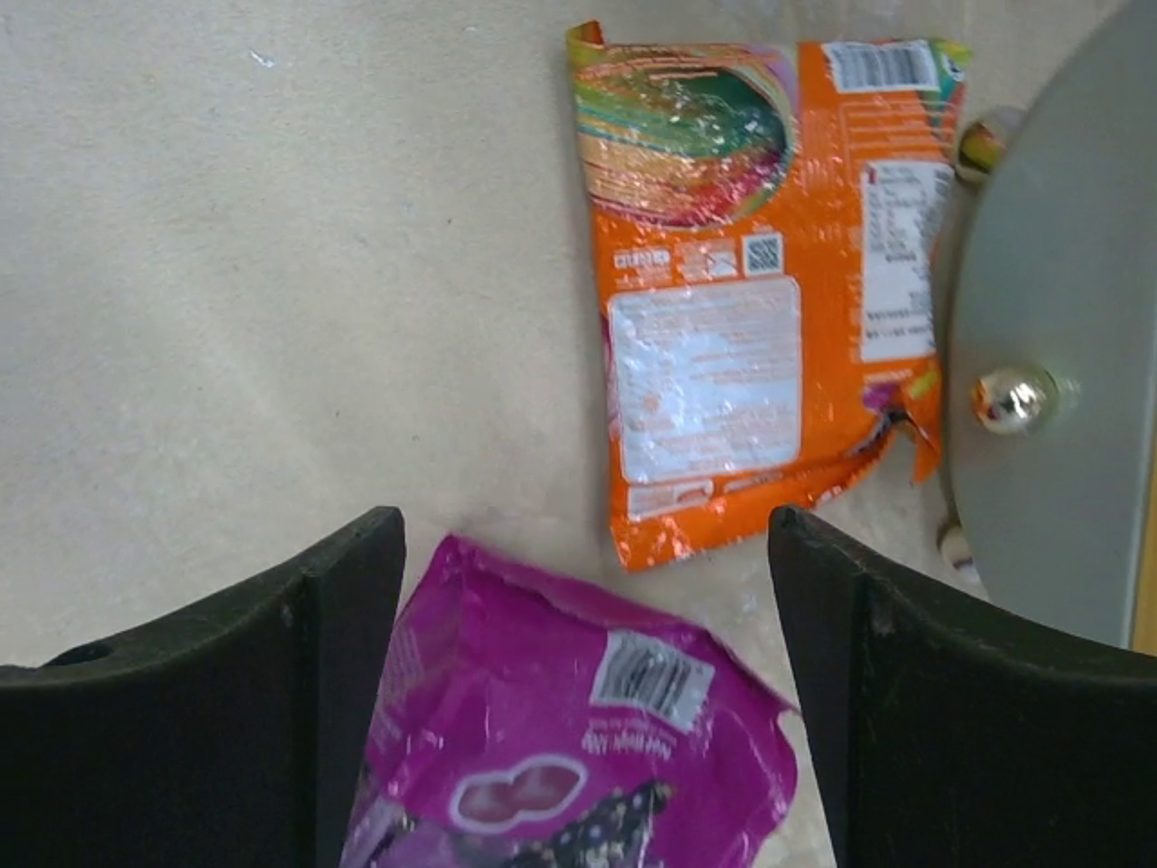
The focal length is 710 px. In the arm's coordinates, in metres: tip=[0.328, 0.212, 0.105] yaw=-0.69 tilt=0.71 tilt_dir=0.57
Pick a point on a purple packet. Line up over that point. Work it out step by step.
Purple packet: at (564, 724)
Spot straight below the gripper: (515, 428)
Offset right in the picture ~ 0.003 m
Offset up in the picture ~ -0.071 m
Picture right, in the arm's axes = (cos(yaw), sin(yaw)) = (cos(-0.69), sin(-0.69)) = (0.771, -0.637)
Picture up, in the arm's axes = (-sin(yaw), cos(yaw)) = (0.637, 0.771)
Move = offset right * picture right + offset up * picture up = 0.003 * (0.771, -0.637) + (-0.071) * (0.637, 0.771) = (-0.043, -0.057) m
Goal = tip + move = (0.328, 0.212) + (-0.043, -0.057) = (0.285, 0.155) m
Distance to move = sqrt((-0.043)**2 + (-0.057)**2) = 0.071 m
Lined up to begin with (within 0.02 m)? 0.071 >= 0.02, so no
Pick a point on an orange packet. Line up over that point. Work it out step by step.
Orange packet: at (769, 181)
Spot straight below the gripper: (515, 428)
Offset right in the picture ~ 0.073 m
Offset up in the picture ~ 0.077 m
Picture right, in the arm's axes = (cos(yaw), sin(yaw)) = (cos(-0.69), sin(-0.69)) = (0.771, -0.637)
Picture up, in the arm's axes = (-sin(yaw), cos(yaw)) = (0.637, 0.771)
Move = offset right * picture right + offset up * picture up = 0.073 * (0.771, -0.637) + 0.077 * (0.637, 0.771) = (0.105, 0.013) m
Goal = tip + move = (0.328, 0.212) + (0.105, 0.013) = (0.433, 0.225) m
Distance to move = sqrt(0.105**2 + 0.013**2) = 0.106 m
Lined up to begin with (within 0.02 m)? 0.106 >= 0.02, so no
